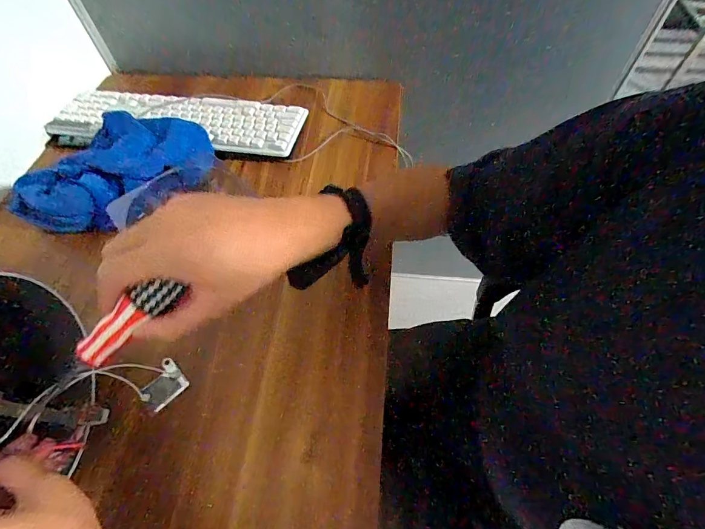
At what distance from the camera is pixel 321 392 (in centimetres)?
40.8

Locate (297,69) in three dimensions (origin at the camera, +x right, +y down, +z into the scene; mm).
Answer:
(-102, -359, 673)

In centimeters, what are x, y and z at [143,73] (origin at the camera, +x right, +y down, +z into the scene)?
(-44.0, -40.1, 76.6)

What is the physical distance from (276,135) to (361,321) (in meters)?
0.341

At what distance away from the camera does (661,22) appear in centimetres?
58.6

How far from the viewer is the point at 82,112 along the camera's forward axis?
0.653m

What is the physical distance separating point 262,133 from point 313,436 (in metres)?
0.453

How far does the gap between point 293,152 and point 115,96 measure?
394mm

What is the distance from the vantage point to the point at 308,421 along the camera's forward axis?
0.391 m

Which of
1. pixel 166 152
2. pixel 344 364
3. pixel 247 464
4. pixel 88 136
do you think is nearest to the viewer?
pixel 247 464

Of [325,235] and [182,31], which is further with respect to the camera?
[182,31]

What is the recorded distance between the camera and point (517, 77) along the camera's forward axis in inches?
22.24

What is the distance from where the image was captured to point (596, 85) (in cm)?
66.8

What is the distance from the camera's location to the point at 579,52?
58.2 cm

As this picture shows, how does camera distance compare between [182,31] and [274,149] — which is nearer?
[274,149]

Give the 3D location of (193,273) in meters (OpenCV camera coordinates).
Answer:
(-0.110, 0.007, 0.251)

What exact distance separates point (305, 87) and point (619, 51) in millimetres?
542

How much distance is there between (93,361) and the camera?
0.881 ft

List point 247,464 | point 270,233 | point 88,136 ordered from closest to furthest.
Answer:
1. point 270,233
2. point 247,464
3. point 88,136

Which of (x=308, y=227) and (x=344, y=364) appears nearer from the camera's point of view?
(x=308, y=227)

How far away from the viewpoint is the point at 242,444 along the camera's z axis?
0.377m

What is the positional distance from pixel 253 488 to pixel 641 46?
0.863m

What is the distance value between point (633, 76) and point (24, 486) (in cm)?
97.0
